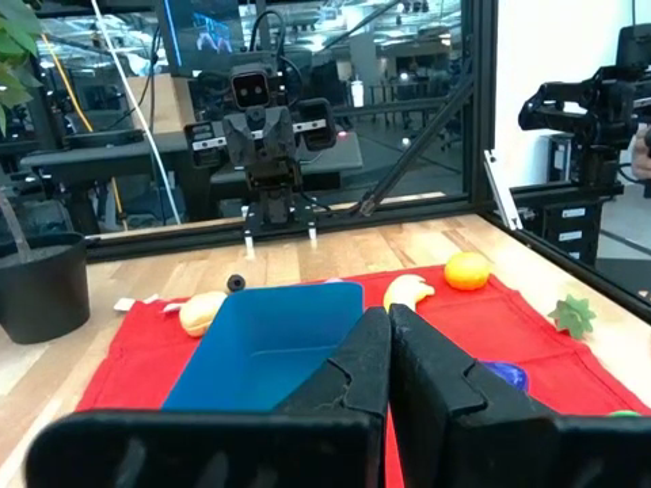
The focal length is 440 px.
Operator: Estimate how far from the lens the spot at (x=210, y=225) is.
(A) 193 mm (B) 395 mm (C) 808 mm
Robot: C
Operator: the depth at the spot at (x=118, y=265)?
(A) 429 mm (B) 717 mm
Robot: B
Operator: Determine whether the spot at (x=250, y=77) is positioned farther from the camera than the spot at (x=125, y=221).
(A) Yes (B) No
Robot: B
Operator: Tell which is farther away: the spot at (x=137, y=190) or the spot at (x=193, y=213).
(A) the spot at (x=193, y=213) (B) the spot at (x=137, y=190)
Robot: B
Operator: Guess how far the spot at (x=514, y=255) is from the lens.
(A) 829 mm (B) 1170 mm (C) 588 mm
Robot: C
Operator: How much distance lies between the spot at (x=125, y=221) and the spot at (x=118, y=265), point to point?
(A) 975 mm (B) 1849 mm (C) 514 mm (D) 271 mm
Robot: B
